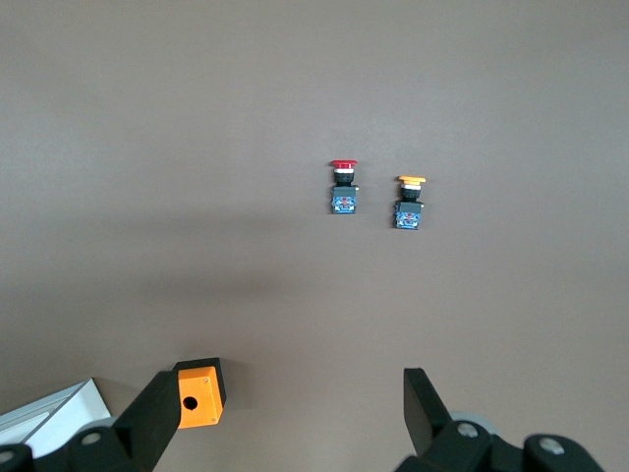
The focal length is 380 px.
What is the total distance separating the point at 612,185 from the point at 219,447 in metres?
0.761

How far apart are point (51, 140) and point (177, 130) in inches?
7.44

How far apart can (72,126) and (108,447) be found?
596 millimetres

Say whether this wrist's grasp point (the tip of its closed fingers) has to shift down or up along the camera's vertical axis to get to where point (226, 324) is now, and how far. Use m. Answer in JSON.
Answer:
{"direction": "down", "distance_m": 0.080}

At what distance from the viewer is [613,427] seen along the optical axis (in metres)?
0.642

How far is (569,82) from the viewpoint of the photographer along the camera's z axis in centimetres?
55.8

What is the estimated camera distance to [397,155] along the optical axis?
1.875 ft

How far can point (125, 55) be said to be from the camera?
545 millimetres

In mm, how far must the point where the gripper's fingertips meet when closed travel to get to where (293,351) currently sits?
469

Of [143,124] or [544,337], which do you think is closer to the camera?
[143,124]

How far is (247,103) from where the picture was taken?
557mm

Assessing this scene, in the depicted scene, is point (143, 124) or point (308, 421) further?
point (308, 421)

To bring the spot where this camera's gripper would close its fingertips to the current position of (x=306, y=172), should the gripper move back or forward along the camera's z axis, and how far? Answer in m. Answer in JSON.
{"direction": "forward", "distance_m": 0.410}

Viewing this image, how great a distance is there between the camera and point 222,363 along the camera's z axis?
61.6 cm

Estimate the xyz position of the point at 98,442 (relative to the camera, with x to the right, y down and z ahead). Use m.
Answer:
(-0.059, 0.055, 0.101)

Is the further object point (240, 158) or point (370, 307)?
point (370, 307)

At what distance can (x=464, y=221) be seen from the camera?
23.14 inches

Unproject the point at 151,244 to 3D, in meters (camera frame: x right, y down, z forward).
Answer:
(-0.255, 0.010, 0.586)

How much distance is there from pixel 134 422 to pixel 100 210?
548mm

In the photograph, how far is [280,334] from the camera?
0.611 metres

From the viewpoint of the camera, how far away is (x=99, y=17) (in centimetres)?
53.7

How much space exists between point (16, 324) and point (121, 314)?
170 mm

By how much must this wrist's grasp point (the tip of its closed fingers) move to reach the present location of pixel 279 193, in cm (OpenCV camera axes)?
(-4.6, -12.7, 41.4)

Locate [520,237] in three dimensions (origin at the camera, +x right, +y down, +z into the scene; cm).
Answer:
(31.9, 0.0, 59.2)

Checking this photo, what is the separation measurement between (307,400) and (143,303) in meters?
0.308
